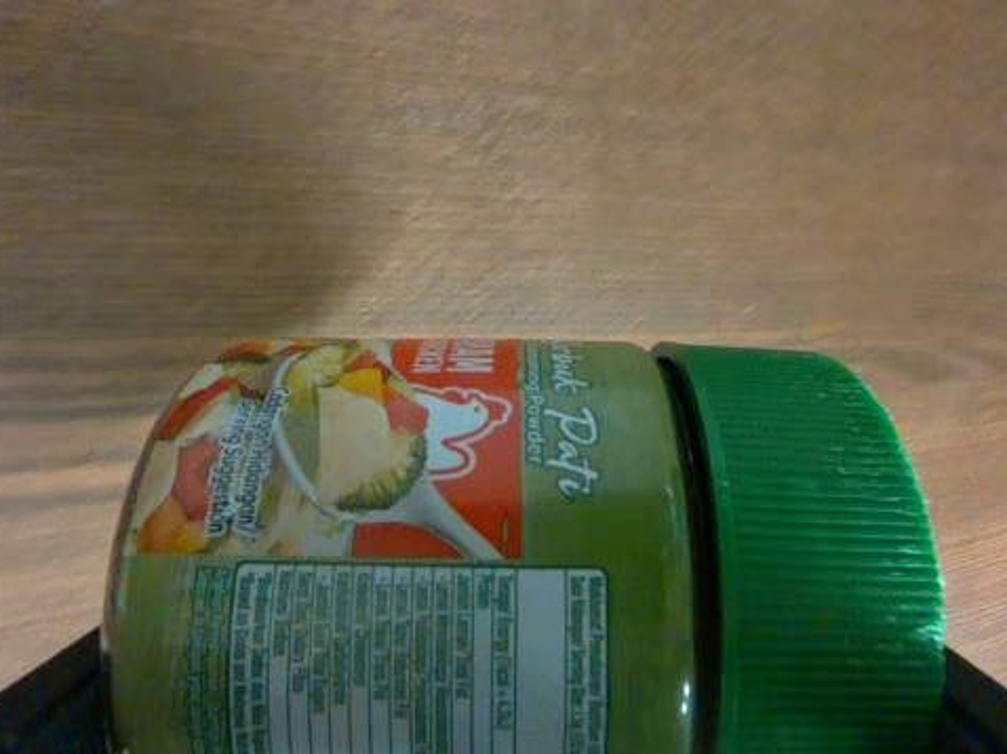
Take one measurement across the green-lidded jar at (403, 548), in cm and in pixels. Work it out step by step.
Physical span ≈ 8.4 cm
Edges: (114, 548), (932, 548)
Span in pixels = 932 - 114 = 818 px
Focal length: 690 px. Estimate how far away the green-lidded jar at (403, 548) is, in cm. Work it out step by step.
Depth = focal length * physical span / span in pixels = 690 * 8.4 / 818 = 7.1 cm
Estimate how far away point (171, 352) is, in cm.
15.6
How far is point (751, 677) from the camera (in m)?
0.067
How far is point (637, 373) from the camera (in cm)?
8.2
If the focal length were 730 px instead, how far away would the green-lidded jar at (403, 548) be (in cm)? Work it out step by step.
Depth = focal length * physical span / span in pixels = 730 * 8.4 / 818 = 7.5 cm
